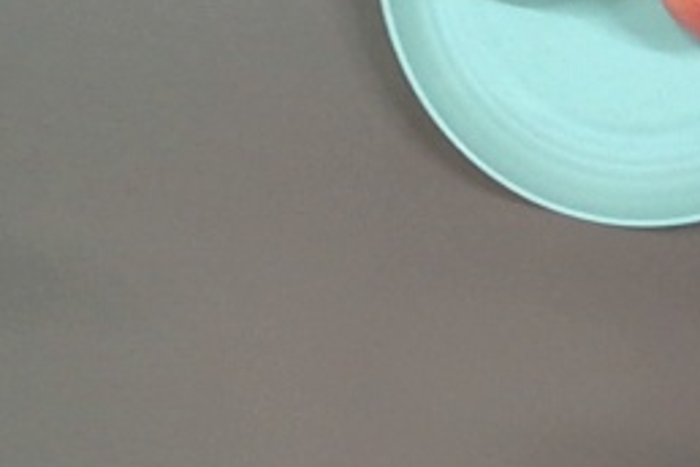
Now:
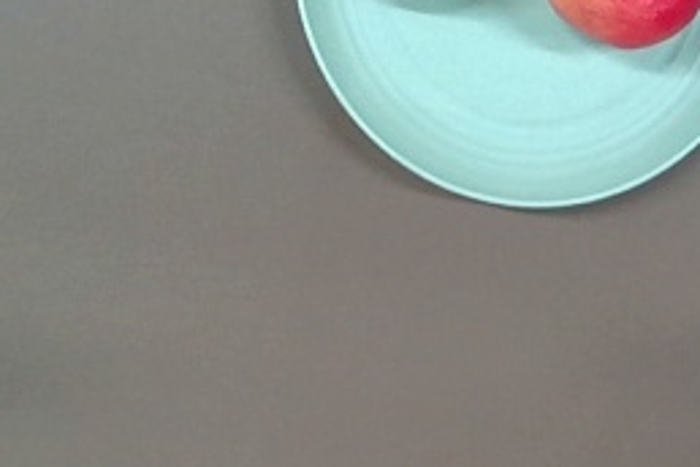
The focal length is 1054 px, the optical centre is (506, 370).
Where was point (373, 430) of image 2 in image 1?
[438, 447]
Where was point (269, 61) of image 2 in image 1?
[345, 50]
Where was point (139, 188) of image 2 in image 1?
[199, 182]
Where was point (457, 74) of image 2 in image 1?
[551, 73]
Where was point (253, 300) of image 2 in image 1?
[317, 306]
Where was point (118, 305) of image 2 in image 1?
[173, 305]
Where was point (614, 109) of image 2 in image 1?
out of view
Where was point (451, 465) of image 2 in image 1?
out of view
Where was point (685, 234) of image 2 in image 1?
out of view
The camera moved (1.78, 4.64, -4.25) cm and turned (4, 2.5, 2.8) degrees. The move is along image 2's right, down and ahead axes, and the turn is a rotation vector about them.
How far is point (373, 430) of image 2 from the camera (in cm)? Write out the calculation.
In image 1: (438, 447)
Lens distortion: small
Without the rotation = (438, 447) rotated by (-4, -2.5, -2.8) degrees = (397, 526)
Disparity in y = 526 - 430 = 96 px
Pixels from centre = 526 - 370 = 156 px
Depth = (focal length · move down - pixels from centre · move ahead) / disparity = (1054 · 4.64 - 156 · (-4.25)) / 96 = (4890.56 - (-663)) / 96 = 5553.56 / 96 = 57.8 cm
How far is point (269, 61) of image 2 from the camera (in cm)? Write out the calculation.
In image 1: (345, 50)
Lens distortion: small
Without the rotation = (345, 50) rotated by (-4, -2.5, -2.8) degrees = (287, 136)
Disparity in y = 136 - 61 = 75 px
Pixels from centre = 136 - 370 = -234 px
Depth = (focal length · move down - pixels from centre · move ahead) / disparity = (1054 · 4.64 - (-234) · (-4.25)) / 75 = (4890.56 - 994.5) / 75 = 3896.06 / 75 = 51.9 cm
